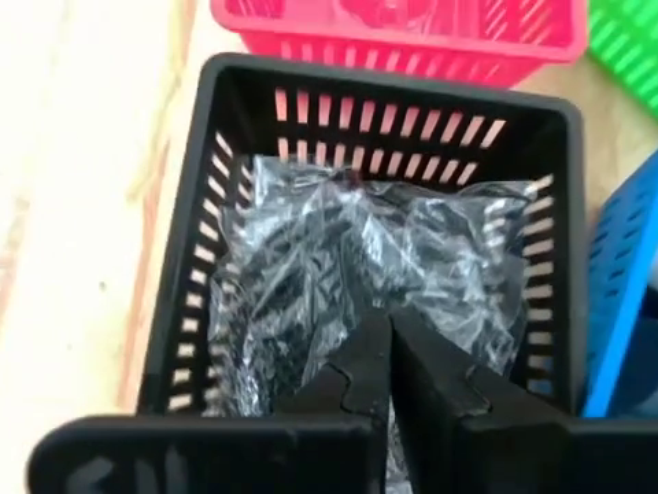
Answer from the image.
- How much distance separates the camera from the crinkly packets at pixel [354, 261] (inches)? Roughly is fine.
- 5 in
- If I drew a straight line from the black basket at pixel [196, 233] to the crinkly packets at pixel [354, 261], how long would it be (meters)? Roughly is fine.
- 0.04 m
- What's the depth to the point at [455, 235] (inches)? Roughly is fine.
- 5 in
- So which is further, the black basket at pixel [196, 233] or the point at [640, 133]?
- the point at [640, 133]
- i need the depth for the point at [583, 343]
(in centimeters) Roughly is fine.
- 12 cm
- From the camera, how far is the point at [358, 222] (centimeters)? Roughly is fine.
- 13 cm
